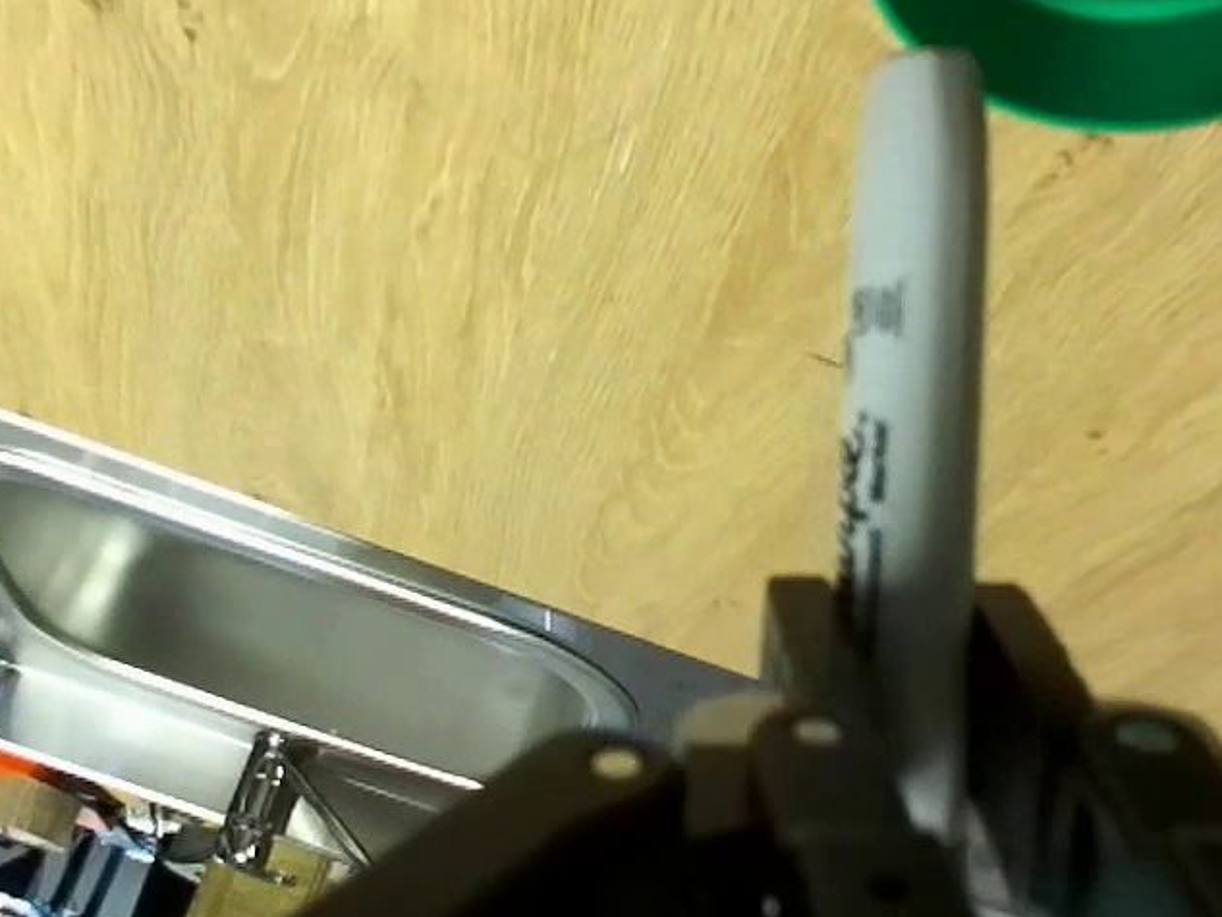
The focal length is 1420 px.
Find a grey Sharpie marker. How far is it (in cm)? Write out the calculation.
Position in the image: (908, 448)
Opposite edges: (840, 440), (977, 445)
Apparent span = √((977 - 840)² + (445 - 440)²) = 137 px
Physical span ≈ 1.5 cm
Distance from the camera = focal length × physical span / apparent span = 1420 × 1.5 / 137 = 15.5 cm
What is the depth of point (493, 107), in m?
0.411
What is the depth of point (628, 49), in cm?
37.7
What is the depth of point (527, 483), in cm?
61.0
